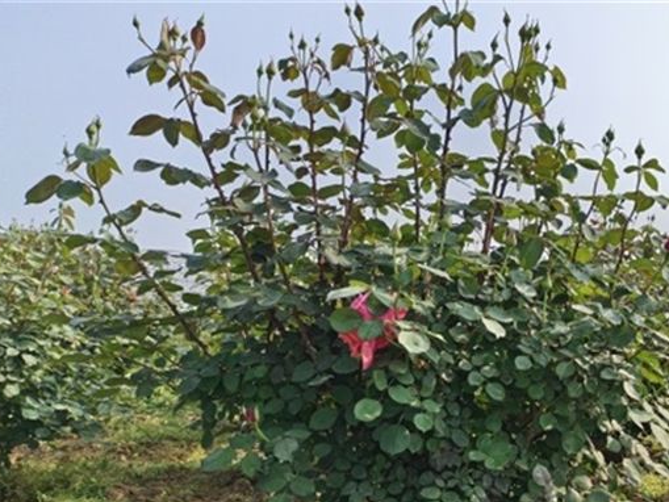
Between the spot at pixel (258, 241) and the thorny stem seen at (149, 273), the distance is 0.25 metres.
The thorny stem seen at (149, 273) lies at roughly 2.14 metres from the camera.
From the lens, the spot at pixel (560, 296) is about 2.15 metres away.
Between the spot at pixel (15, 292) and the spot at pixel (406, 396), the object deeper in the scene is the spot at pixel (15, 292).
Measured point to point, the spot at pixel (560, 296) and the spot at pixel (15, 292) are 1.79 metres apart.
The spot at pixel (258, 241) lies at roughly 2.13 metres from the camera.
